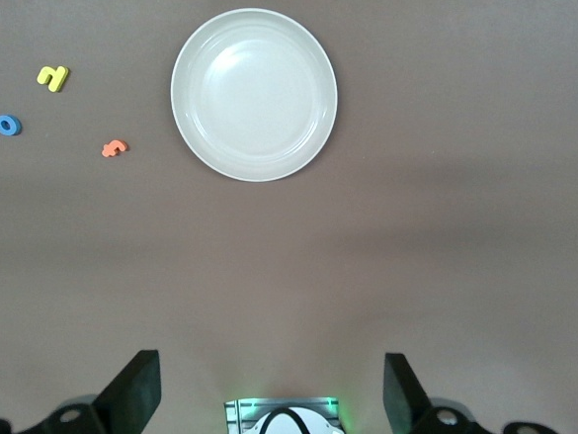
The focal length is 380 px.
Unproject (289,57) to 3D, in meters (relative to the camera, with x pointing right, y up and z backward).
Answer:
(0.001, 0.191, -0.460)

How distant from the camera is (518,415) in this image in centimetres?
66.5

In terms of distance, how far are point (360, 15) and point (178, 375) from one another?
59.6 cm

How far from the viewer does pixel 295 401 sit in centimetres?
65.6

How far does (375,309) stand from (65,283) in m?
0.468

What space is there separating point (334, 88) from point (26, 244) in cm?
47.7

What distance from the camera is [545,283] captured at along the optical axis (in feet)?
1.878

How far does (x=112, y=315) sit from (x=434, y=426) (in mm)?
590

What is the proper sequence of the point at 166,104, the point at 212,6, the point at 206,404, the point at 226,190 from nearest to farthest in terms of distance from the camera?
the point at 212,6, the point at 166,104, the point at 226,190, the point at 206,404

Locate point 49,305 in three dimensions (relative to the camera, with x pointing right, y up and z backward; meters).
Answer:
(-0.362, -0.135, -0.584)

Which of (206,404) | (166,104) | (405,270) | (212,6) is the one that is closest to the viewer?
(212,6)

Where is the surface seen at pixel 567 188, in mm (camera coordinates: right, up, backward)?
(392, 40, -522)

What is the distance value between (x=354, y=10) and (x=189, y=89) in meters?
0.217

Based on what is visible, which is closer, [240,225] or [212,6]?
[212,6]

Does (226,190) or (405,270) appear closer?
(226,190)

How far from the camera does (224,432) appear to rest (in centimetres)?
67.8

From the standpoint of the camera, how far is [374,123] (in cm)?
49.2

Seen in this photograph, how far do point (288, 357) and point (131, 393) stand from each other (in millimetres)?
527

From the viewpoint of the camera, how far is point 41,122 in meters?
0.491

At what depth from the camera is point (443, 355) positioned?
0.618 m

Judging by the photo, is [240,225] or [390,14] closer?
[390,14]

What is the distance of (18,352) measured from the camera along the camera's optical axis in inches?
24.08

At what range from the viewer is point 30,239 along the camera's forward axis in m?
0.546
